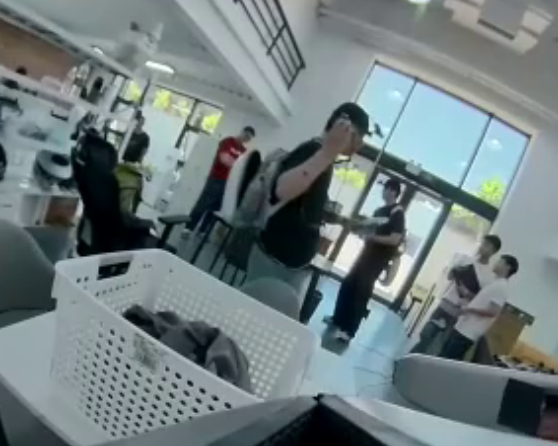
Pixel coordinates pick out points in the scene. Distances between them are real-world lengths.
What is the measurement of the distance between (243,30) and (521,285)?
6.302 metres

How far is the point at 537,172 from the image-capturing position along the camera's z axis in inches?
178.05

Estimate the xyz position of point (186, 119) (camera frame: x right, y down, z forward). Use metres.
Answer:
(-1.971, -2.185, 6.155)

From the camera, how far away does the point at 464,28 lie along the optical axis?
4363 mm

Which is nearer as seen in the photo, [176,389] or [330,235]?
[176,389]

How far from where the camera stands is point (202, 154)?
223.25 inches

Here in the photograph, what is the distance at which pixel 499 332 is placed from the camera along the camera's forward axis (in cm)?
336.0

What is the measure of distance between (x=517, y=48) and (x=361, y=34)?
9.505ft

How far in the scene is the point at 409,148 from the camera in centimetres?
536.7

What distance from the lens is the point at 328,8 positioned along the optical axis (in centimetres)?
515.2

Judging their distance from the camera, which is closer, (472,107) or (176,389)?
(176,389)

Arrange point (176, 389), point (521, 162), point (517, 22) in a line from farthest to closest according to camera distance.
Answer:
point (521, 162) > point (517, 22) > point (176, 389)

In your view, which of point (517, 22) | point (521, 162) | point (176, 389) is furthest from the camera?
point (521, 162)

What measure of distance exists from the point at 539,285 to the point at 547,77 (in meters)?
3.982

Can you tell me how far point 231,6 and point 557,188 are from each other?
20.795 feet

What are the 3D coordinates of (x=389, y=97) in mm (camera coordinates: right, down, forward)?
(2122, -2516, 5449)

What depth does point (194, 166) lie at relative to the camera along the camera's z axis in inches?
224.76

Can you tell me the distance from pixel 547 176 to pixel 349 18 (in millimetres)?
4895

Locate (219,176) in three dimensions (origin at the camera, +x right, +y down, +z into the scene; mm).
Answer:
(-816, -639, 4116)

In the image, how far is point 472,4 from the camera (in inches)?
140.18

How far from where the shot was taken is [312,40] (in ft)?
18.225

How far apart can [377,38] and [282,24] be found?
202.4cm

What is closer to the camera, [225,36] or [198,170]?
[225,36]
